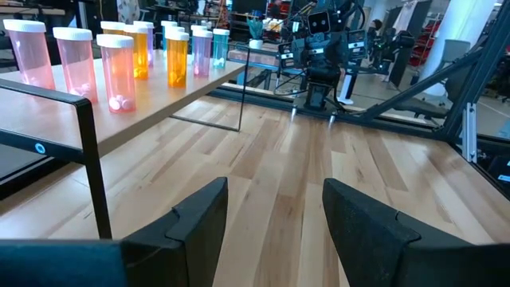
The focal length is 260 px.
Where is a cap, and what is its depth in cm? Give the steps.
Position in the image: (110, 41)
Edges: (96, 41), (133, 41)
Size in pixels = 133 - 96 = 37 px
Real size ≈ 2.8 cm
Depth = focal length · real size / size in pixels = 260 · 2.8 / 37 = 19.7 cm
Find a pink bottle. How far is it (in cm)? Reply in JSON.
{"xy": [73, 38], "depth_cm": 20.1}
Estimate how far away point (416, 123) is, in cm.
72.6
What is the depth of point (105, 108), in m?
0.227
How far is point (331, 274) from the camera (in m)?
0.276
